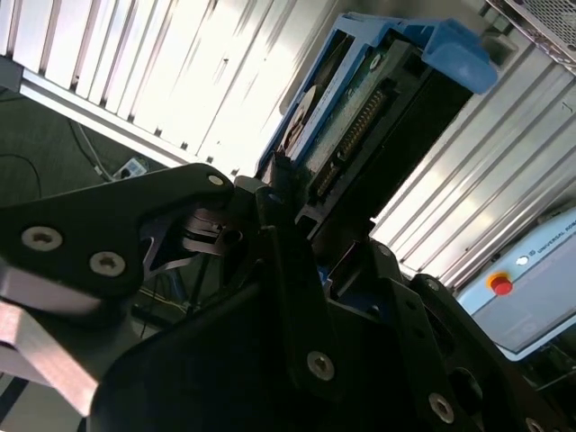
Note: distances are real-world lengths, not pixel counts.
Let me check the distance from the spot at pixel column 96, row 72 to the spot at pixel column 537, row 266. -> About 711 mm.
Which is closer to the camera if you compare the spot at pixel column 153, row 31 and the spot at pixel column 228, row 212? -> The spot at pixel column 228, row 212.
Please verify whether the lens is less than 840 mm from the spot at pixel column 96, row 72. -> Yes.
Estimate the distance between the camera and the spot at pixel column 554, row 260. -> About 561 mm.
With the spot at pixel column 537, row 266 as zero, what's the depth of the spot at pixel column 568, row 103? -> About -95 mm.
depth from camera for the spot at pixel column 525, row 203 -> About 550 mm.
